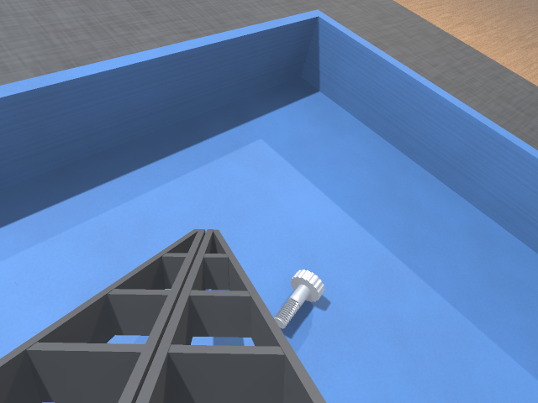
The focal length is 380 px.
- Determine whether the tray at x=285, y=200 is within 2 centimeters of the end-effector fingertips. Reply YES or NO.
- NO
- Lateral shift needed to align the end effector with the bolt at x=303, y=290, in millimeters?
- 34 millimeters right
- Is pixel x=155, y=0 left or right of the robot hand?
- Left
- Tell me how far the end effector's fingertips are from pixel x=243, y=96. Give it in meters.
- 0.11 meters
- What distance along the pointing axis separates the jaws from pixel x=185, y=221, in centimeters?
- 2 centimeters
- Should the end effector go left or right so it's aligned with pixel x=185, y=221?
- Left
